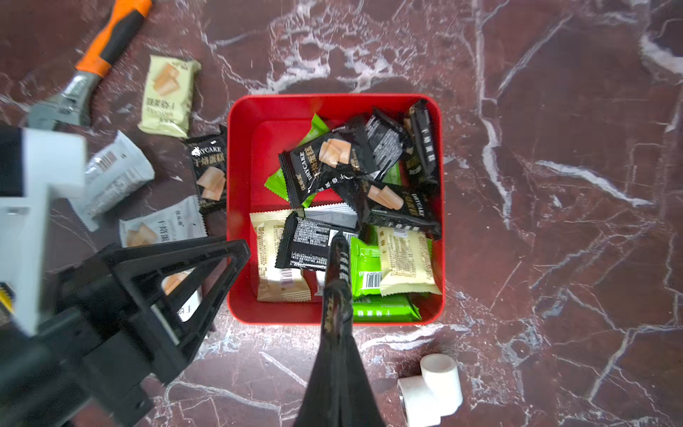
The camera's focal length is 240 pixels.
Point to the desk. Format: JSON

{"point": [554, 110]}

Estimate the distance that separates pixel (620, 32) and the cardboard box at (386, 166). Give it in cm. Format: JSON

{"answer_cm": null}

